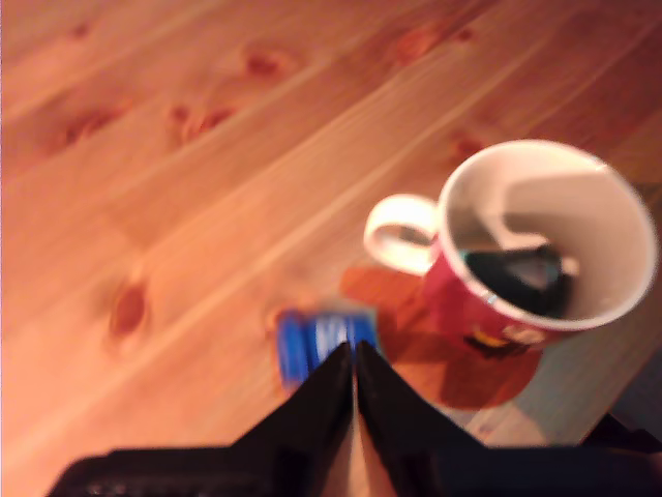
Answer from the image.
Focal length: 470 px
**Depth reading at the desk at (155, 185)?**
0.283 metres

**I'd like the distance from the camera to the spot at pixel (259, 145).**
0.297 metres

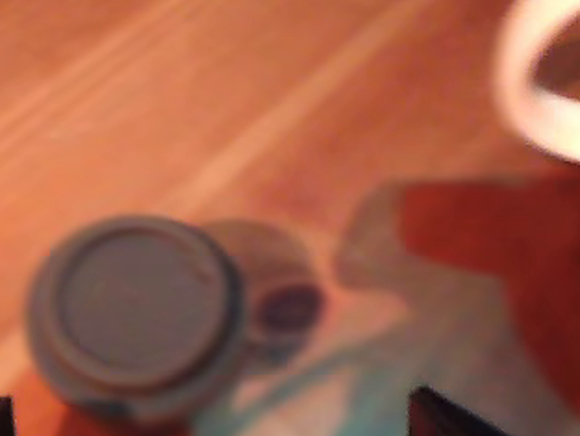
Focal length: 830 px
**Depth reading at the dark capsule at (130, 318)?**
0.128 metres

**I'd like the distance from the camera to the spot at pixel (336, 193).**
0.196 metres

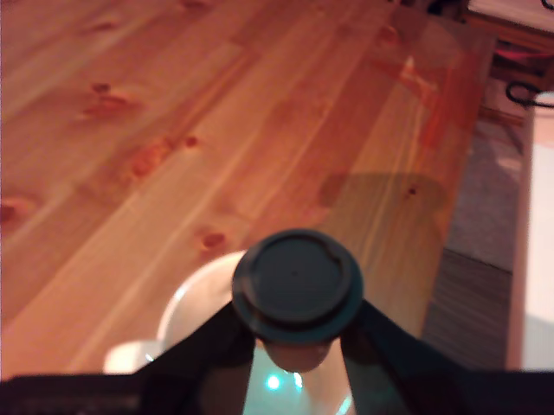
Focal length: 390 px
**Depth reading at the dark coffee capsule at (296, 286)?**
0.102 metres

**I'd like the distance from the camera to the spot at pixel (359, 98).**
0.390 metres

